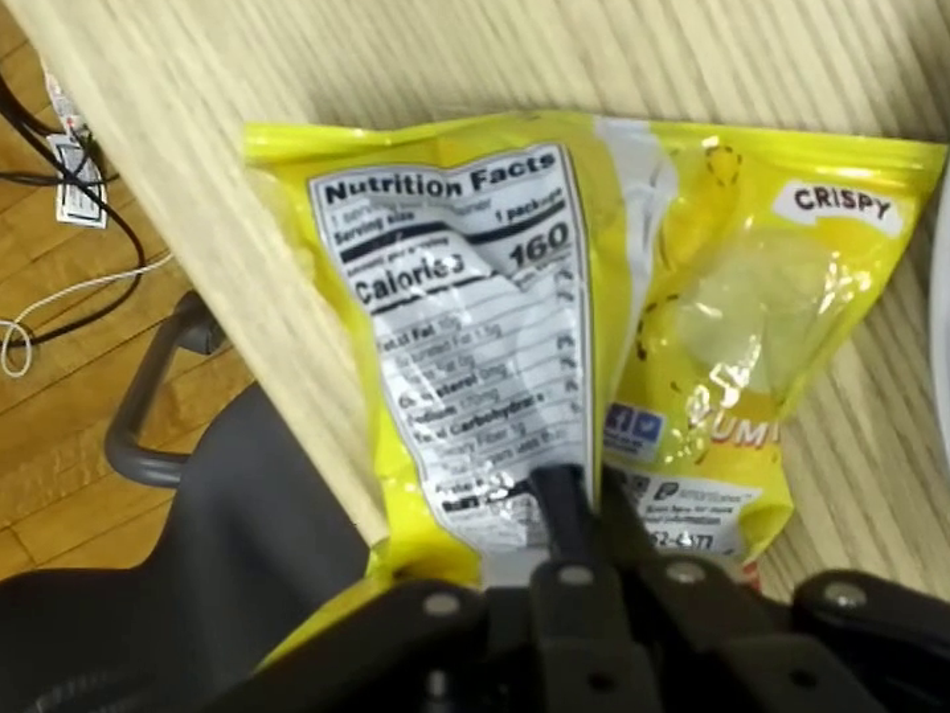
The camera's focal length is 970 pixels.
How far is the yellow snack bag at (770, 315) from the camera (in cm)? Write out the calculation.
Actual size: about 7.4 cm
Edge pixels: (732, 556), (799, 134)
Size in pixels = sqrt((799 - 732)^2 + (556 - 134)^2) = 427 px
Depth = focal length * actual size / size in pixels = 970 * 7.4 / 427 = 16.8 cm
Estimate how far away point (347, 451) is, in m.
0.23
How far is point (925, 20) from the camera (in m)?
0.18
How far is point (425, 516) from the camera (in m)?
0.17
